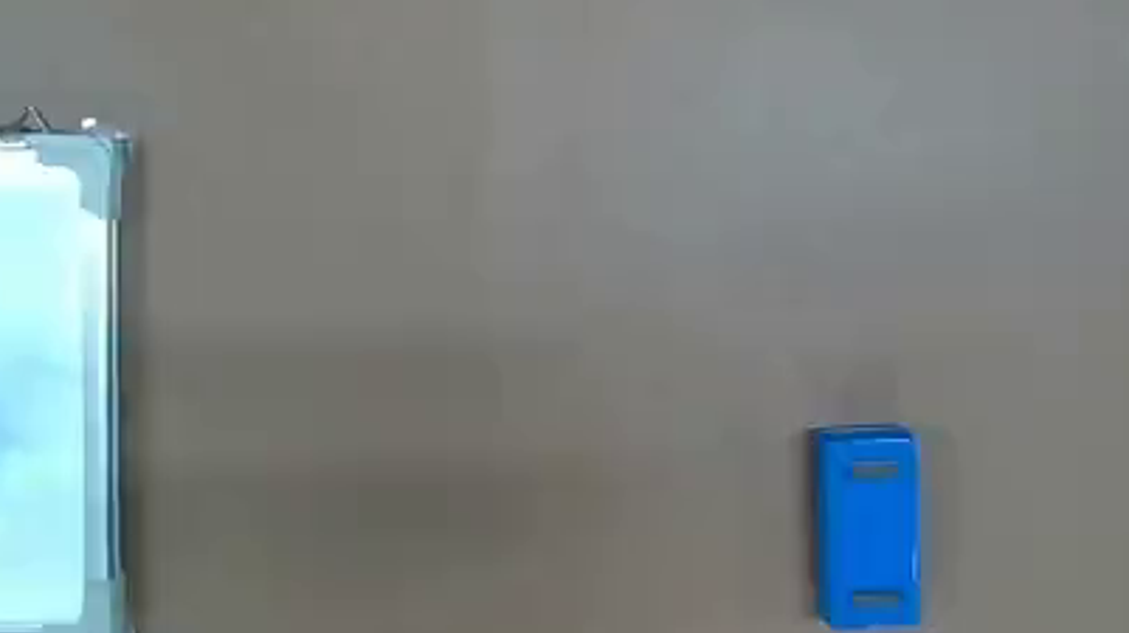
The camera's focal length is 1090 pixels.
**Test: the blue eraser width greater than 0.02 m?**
Yes.

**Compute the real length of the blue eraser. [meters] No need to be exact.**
0.11

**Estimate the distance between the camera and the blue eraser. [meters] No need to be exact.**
0.60

